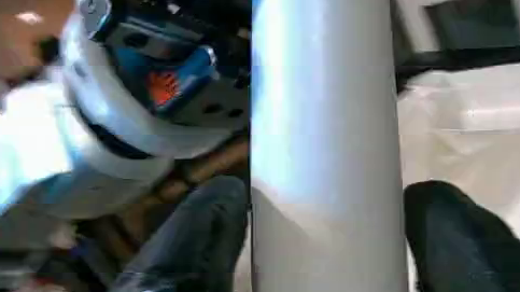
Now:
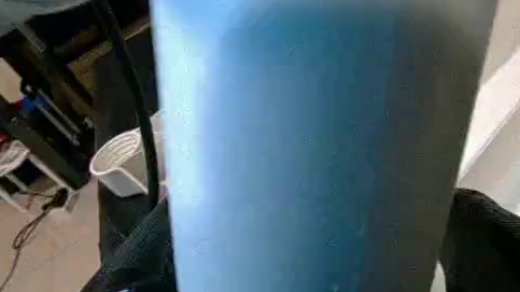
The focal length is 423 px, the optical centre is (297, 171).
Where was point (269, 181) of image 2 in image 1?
[288, 256]
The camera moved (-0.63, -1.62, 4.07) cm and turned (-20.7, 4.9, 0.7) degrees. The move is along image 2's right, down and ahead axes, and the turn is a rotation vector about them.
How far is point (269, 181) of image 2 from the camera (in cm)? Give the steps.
Match in image 1: (288, 256)
Lens distortion: small
Without the rotation = (288, 256) rotated by (20.7, -4.9, -0.7) degrees = (252, 102)
Shift in y = 102 - 181 = -79 px
Pixels from centre = 102 - 171 = -69 px
Depth = (focal length · move down - pixels from centre · move ahead) / shift = (423 · (-1.62) - (-69) · 4.07) / (-79) = (-685.26 - (-280.83)) / (-79) = -404.43 / (-79) = 5.1 cm
